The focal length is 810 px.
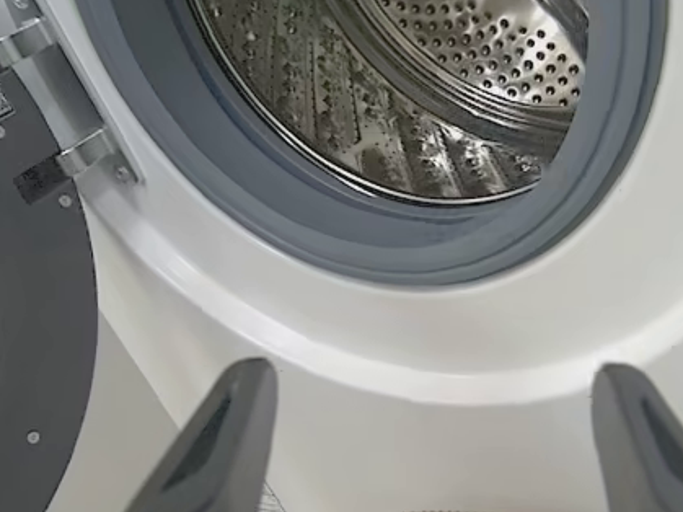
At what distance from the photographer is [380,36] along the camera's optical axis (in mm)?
702

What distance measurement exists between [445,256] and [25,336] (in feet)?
0.833

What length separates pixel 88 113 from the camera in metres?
0.496

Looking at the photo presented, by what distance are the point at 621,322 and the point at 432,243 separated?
111 millimetres

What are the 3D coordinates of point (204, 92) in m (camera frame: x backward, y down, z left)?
(-0.492, -0.099, 0.083)

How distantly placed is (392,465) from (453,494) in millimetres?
46

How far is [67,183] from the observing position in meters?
0.492

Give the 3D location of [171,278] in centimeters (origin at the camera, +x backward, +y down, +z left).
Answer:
(-53.9, 1.5, 11.2)

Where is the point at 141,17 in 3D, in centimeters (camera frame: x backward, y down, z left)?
(-46.0, -13.5, 11.3)

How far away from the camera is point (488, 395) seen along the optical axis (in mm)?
457

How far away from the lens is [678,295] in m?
0.365

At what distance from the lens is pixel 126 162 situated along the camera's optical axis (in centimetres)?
51.7

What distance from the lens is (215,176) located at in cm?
48.5

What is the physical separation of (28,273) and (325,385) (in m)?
0.192

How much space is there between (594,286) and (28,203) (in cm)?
32.2

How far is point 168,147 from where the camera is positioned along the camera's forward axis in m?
0.486

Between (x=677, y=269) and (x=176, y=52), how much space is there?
0.307 meters

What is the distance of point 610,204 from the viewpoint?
1.187 ft
